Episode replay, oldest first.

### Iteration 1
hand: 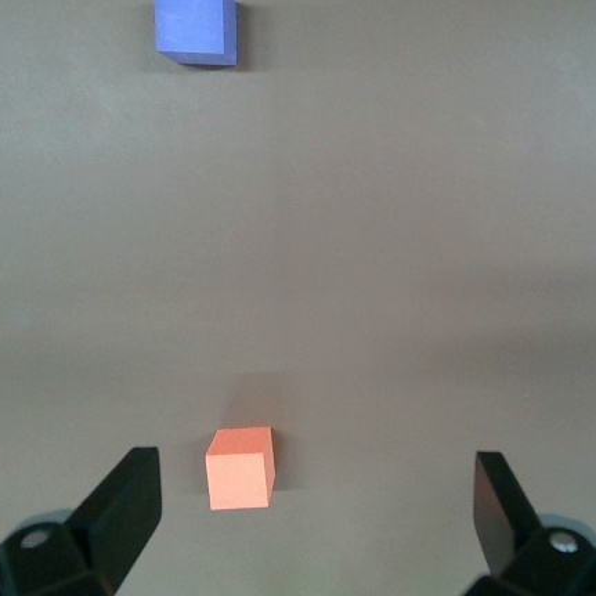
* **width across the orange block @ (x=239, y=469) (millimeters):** 75

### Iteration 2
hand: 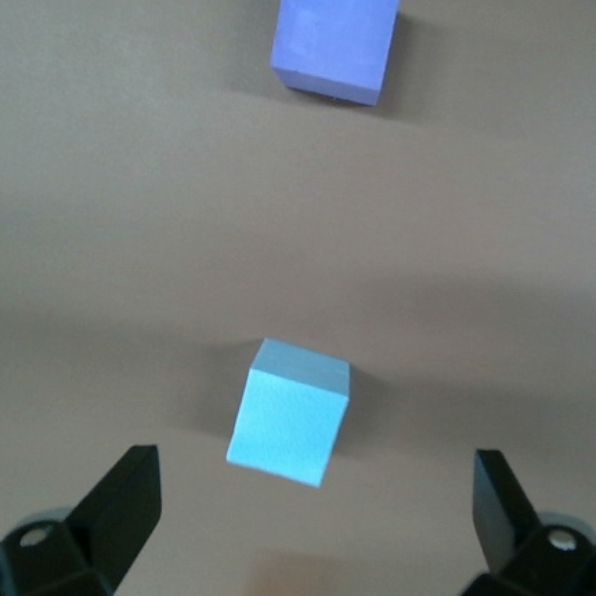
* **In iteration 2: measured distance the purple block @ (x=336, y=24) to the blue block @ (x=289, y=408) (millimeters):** 213
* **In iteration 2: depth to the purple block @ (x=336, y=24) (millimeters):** 276
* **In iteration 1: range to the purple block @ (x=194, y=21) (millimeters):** 465
